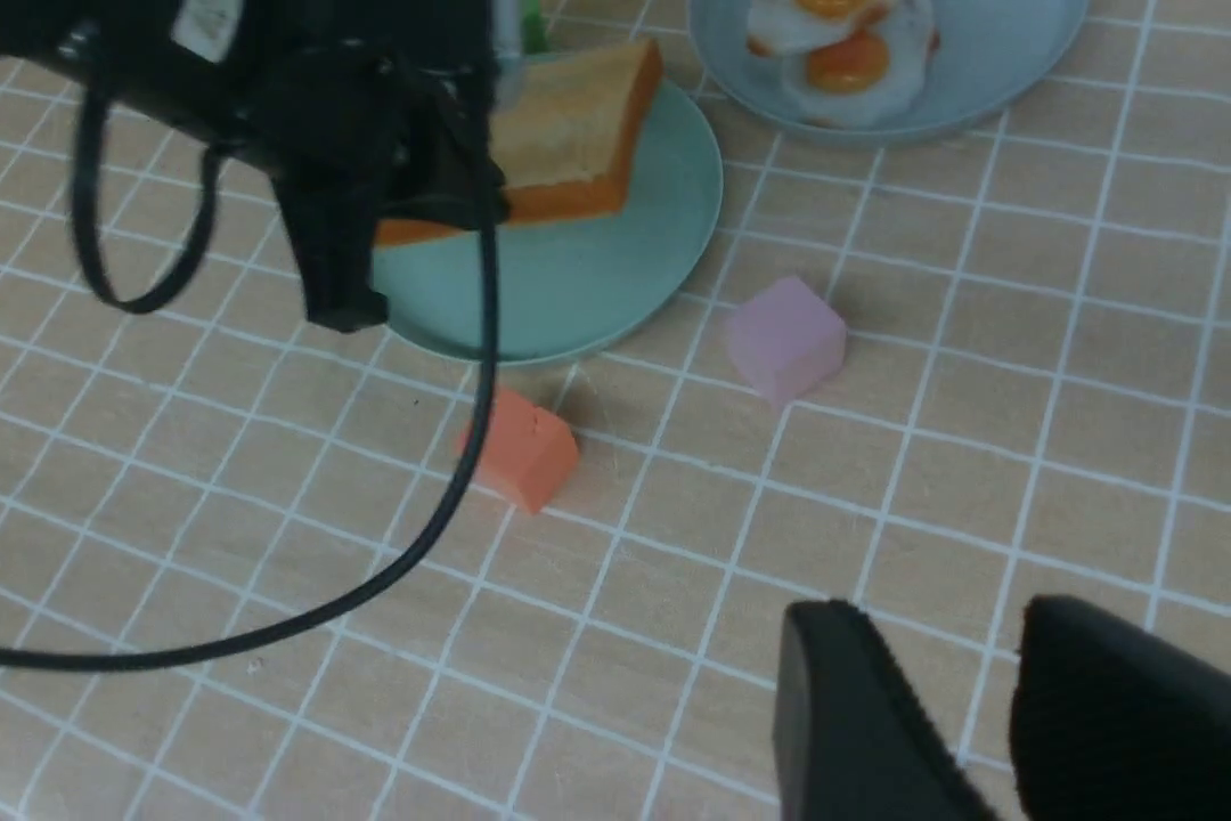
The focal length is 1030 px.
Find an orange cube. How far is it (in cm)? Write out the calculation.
Position in the image: (519, 448)
Edges: (498, 493), (545, 409)
Size in the image = √((545 − 498)² + (493 − 409)²) = 96 px
True size ≈ 4.0 cm
Distance from the camera = focal length × true size / size in the image = 1030 × 4.0 / 96 = 42.9 cm
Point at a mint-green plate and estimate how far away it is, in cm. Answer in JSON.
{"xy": [594, 275], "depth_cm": 48.9}
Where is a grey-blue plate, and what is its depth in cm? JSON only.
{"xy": [1002, 70], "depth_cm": 48.6}
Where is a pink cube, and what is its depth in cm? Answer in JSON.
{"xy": [784, 335], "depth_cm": 41.5}
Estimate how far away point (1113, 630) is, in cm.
9.8
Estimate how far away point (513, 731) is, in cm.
40.2
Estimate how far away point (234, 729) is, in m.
0.428
